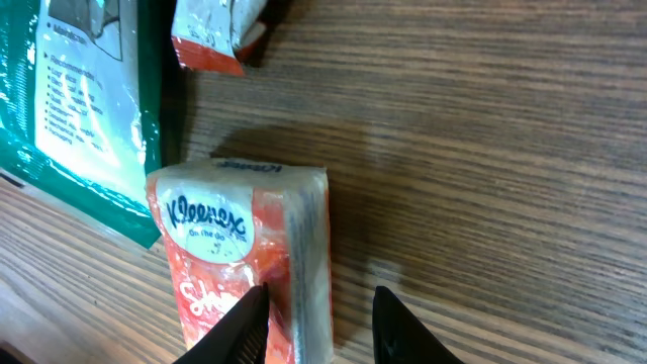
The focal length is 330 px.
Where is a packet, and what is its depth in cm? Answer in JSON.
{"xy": [239, 208], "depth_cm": 8.7}
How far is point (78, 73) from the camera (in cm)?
11.7
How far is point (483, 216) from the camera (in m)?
0.085
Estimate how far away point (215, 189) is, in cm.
9.0
